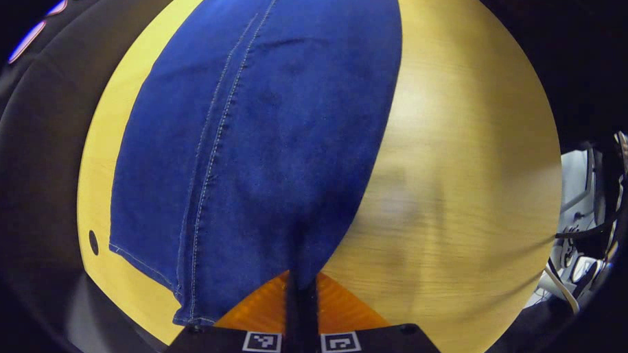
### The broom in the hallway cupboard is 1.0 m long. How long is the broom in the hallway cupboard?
The broom is 1.0 m long.

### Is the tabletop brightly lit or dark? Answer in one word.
Bright

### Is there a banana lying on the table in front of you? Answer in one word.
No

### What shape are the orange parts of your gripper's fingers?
They look roughly triangular.

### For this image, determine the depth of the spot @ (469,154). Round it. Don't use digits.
thirteen centimetres

